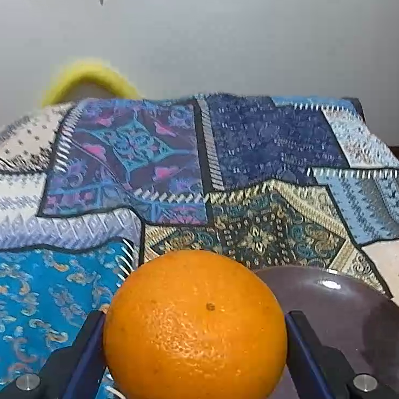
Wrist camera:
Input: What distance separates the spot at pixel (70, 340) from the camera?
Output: Close to 22.9 centimetres.
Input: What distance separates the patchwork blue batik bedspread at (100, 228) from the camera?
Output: Close to 31.6 centimetres.
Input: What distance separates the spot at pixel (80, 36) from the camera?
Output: Close to 101.0 centimetres.
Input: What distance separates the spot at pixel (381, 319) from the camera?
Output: Close to 23.7 centimetres.
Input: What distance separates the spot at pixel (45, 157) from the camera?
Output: Close to 37.9 centimetres.
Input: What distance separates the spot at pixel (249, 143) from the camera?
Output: Close to 47.0 centimetres.
